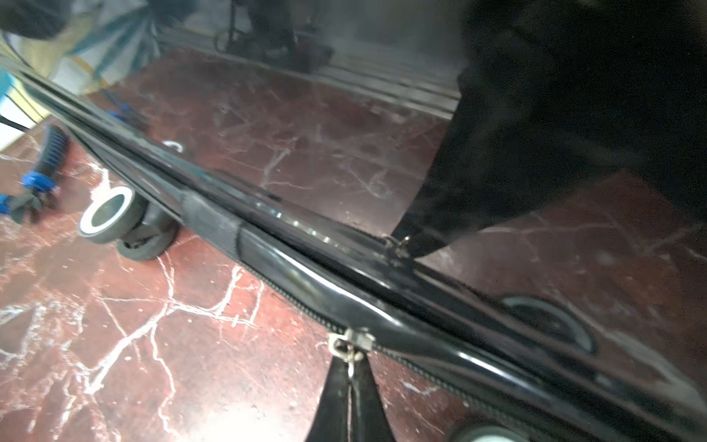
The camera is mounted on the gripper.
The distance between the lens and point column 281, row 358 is 19.7 centimetres.
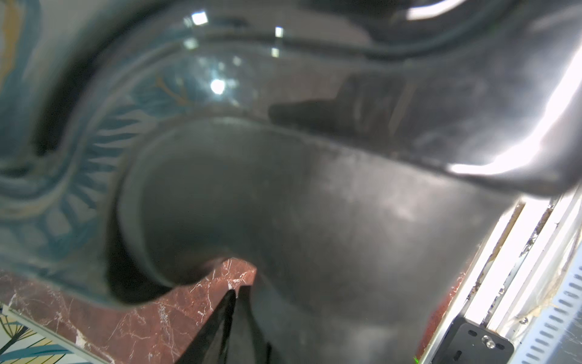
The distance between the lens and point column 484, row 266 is 26.4 centimetres.
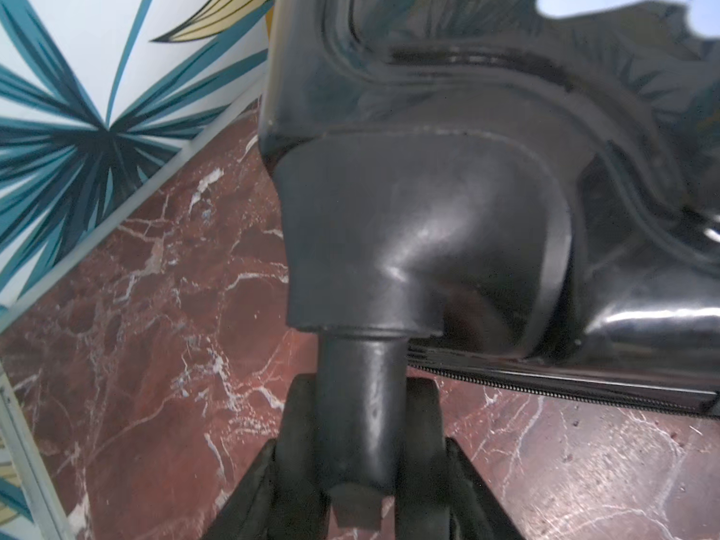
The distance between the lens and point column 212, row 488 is 29.1 centimetres.
